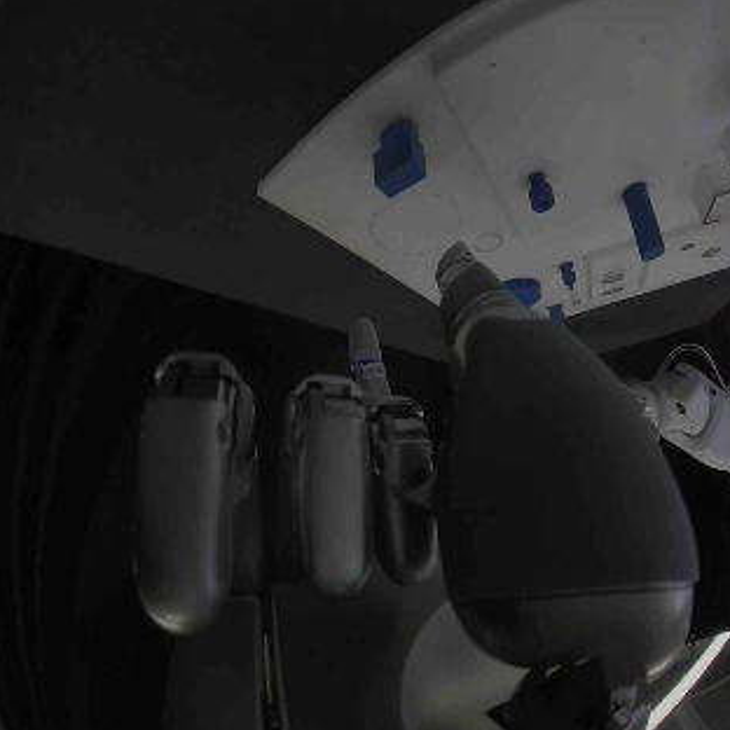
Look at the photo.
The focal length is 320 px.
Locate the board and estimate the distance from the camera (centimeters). (581, 108), 9.8 cm
